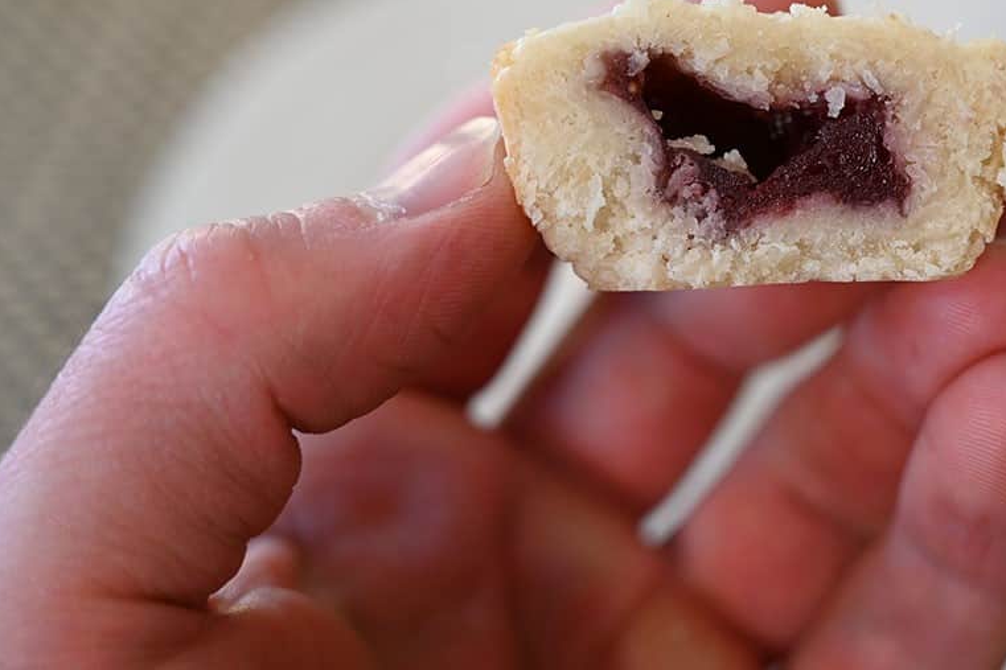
> Which is nearer to us in this shot, pixel (x=800, y=471) or the jam filling at (x=755, y=144)? Reply in plain English.
Of pixel (x=800, y=471) and the jam filling at (x=755, y=144), nearest the camera position is the jam filling at (x=755, y=144).
> In the actual world, pixel (x=949, y=75) is how far from the jam filling at (x=755, y=144)? Reply in plain English.
The actual distance between pixel (x=949, y=75) and the jam filling at (x=755, y=144) is close to 1.7 centimetres.
> What's the camera's distance to pixel (x=171, y=332)? Reply in plain English.
Pixel (x=171, y=332) appears at a camera distance of 15.1 centimetres.
> What's the distance to the bite-sized cookie from the camera position? Reply in plain English.
Looking through the camera, the bite-sized cookie is about 17.1 centimetres away.
> Estimate the real-world distance between pixel (x=895, y=188) and the bite-sized cookie at (x=759, y=144). Reply in plain English.
distance from pixel (x=895, y=188) to the bite-sized cookie at (x=759, y=144) is roughly 1.2 centimetres
> Quick one: depth of pixel (x=949, y=75)? Reply in plain English.
Relative to the camera, pixel (x=949, y=75) sits at a depth of 16.5 centimetres.
> What's the z-distance of pixel (x=895, y=188) from the camera? Reply in plain English.
Measured from the camera, pixel (x=895, y=188) is 16.7 centimetres away.
